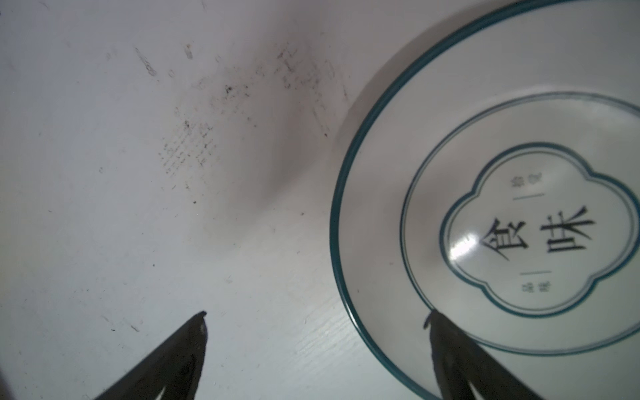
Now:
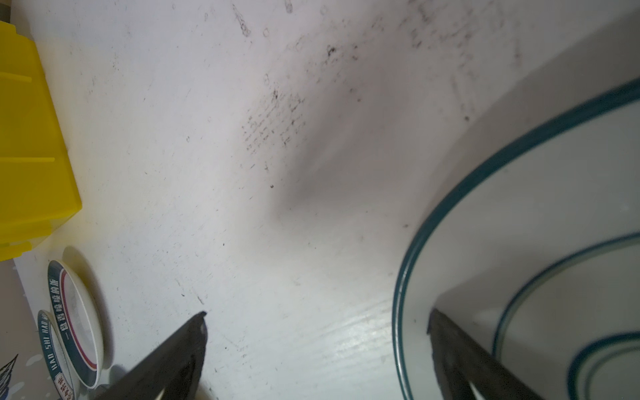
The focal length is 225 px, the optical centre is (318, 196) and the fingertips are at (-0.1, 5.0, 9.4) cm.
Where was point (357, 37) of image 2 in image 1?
[246, 80]
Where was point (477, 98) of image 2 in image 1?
[329, 121]
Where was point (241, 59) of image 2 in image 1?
[150, 94]
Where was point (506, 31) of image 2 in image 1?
[337, 79]
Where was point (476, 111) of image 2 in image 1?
[330, 130]
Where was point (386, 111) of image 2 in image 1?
[276, 133]
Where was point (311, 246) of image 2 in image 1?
[236, 246]
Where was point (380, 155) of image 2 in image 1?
[277, 165]
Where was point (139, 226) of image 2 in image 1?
[45, 271]
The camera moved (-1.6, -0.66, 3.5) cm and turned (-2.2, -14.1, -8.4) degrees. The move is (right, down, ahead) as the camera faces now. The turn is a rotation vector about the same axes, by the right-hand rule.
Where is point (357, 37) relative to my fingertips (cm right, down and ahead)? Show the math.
Same point in image 1: (246, 80)
Lens distortion: small
Without the rotation = (246, 80) rotated by (2.2, 14.1, 8.4) degrees = (320, 68)
Parallax in x = 320 − 357 = -37 px
Pixels from centre = 320 − 318 = 2 px
Depth = (focal length × move right − pixels from centre × move ahead) / parallax = (225 × (-1.6) − 2 × 3.5) / (-37) = (-360 − 7) / (-37) = -367 / (-37) = 9.9 cm
Right of the camera ≈ 1.7 cm
Down from the camera ≈ -6.6 cm
Offset = (right, down, depth) − fingertips = (1.7, -6.6, 9.9) − (-0.1, 5.0, 9.4) = (1.8, -11.6, 0.5) cm
Between the fingers? no
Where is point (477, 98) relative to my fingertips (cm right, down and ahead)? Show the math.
Same point in image 1: (329, 121)
Lens distortion: small
Without the rotation = (329, 121) rotated by (2.2, 14.1, 8.4) degrees = (399, 114)
Parallax in x = 399 − 477 = -78 px
Pixels from centre = 399 − 318 = 81 px
Depth = (focal length × move right − pixels from centre × move ahead) / parallax = (225 × (-1.6) − 81 × 3.5) / (-78) = (-360 − 283.5) / (-78) = -643.5 / (-78) = 8.2 cm
Right of the camera ≈ 5.8 cm
Down from the camera ≈ -3.4 cm
Offset = (right, down, depth) − fingertips = (5.8, -3.4, 8.2) − (-0.1, 5.0, 9.4) = (5.9, -8.4, -1.2) cm
Between the fingers? no
